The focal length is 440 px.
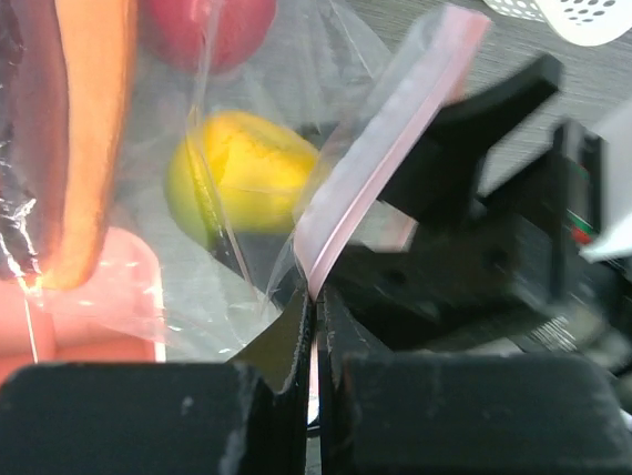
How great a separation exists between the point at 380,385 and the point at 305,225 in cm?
11.5

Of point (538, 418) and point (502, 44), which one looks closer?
point (538, 418)

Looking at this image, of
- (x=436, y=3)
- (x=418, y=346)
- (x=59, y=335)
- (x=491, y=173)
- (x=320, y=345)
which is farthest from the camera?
(x=491, y=173)

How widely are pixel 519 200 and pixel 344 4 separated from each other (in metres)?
0.23

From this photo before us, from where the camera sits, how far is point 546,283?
0.10 metres

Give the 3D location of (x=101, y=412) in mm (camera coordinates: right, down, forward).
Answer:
(-16, 13, 32)

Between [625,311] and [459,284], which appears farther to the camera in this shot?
[625,311]

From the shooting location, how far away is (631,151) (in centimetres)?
12.3

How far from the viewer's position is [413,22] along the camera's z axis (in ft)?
1.08

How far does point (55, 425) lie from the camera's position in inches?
1.24

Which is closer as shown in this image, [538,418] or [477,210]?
[538,418]

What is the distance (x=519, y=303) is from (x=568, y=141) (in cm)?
6.8

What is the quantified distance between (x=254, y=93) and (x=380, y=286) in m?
0.22

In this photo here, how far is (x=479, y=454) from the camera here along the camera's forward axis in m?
0.03

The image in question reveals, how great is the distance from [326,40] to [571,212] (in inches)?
9.39

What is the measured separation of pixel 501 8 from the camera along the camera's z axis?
1.065ft

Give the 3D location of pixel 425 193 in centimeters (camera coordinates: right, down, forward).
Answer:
(5.3, -2.1, 21.1)

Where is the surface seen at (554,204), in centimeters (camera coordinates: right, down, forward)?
(6.7, -0.9, 11.9)

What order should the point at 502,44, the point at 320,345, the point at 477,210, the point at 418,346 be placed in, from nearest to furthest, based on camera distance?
1. the point at 320,345
2. the point at 418,346
3. the point at 477,210
4. the point at 502,44

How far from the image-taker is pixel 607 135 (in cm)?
13.6

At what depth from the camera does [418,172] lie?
20.3 centimetres

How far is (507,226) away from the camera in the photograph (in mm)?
112

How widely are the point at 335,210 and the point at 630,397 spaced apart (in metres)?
0.13
